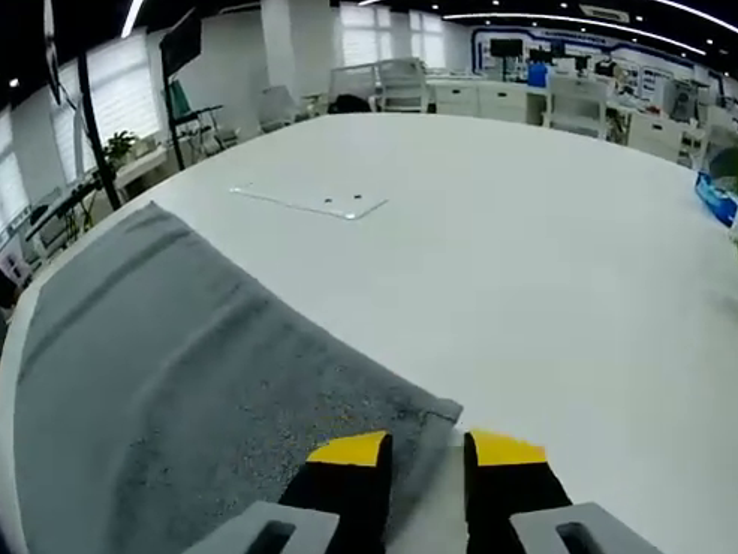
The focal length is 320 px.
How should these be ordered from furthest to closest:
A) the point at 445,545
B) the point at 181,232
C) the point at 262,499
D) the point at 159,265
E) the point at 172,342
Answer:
the point at 181,232
the point at 159,265
the point at 172,342
the point at 262,499
the point at 445,545

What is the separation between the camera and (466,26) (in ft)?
16.800

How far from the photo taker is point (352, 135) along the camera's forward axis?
2.241 feet

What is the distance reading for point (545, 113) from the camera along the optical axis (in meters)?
1.908

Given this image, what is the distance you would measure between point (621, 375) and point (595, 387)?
0.022 m

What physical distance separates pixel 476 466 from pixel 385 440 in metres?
0.035

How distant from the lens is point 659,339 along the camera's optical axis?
136 mm

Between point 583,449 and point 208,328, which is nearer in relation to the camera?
point 583,449

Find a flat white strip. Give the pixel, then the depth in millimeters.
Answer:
[309,201], 378 millimeters

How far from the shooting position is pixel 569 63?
203.4 centimetres

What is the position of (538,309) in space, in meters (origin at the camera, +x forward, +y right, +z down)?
(0.181, 0.108, 0.020)

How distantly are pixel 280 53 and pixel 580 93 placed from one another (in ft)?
12.493

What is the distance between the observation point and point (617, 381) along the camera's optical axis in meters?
0.126

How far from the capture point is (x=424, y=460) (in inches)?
4.74

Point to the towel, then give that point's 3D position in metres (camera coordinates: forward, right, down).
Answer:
[192,378], at (0.178, -0.119, 0.064)

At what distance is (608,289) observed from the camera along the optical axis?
18.1cm

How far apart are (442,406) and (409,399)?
1.7 cm

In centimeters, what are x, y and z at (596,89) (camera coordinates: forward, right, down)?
(154.8, 157.0, -142.5)

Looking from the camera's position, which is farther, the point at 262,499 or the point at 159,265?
the point at 159,265
